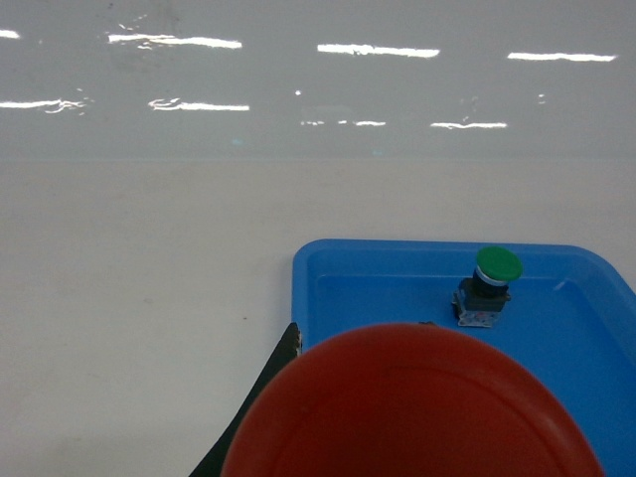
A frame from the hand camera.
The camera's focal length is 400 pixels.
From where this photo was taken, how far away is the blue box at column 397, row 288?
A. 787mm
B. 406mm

B. 406mm

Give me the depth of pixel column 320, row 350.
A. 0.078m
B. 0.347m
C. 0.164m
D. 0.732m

A. 0.078m

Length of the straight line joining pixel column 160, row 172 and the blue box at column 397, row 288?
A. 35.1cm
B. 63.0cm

A. 35.1cm

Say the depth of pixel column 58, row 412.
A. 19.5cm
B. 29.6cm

B. 29.6cm

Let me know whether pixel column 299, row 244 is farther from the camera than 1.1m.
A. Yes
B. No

B. No

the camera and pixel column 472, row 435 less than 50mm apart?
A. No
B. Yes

A. No

